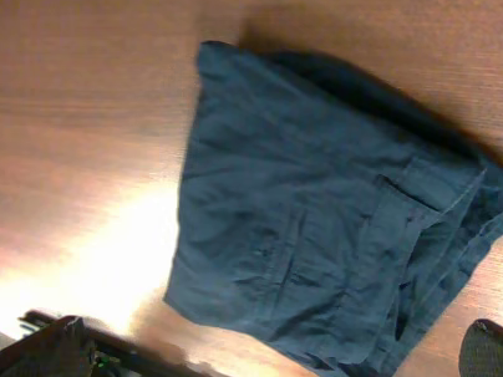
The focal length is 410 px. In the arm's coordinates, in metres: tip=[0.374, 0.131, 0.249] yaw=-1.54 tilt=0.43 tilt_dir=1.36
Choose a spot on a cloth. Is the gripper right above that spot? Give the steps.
Cloth: at (349, 207)
Going straight down, the gripper lands at: (402, 153)
Offset right in the image ≈ -0.040 m
Offset up in the image ≈ -0.051 m
Image right, in the arm's axes = (cos(yaw), sin(yaw)) = (cos(-1.54), sin(-1.54)) = (0.031, -1.000)
Image up, in the arm's axes = (-sin(yaw), cos(yaw)) = (1.000, 0.031)
Move = offset right · image right + offset up · image up = -0.040 · (0.031, -1.000) + (-0.051) · (1.000, 0.031) = (-0.052, 0.038) m
Goal = tip + move = (0.374, 0.131) + (-0.052, 0.038) = (0.322, 0.169) m
Distance to move = √((-0.052)² + 0.038²) = 0.064 m
Lined up (within 0.02 m)? 0.064 ≥ 0.02, so no
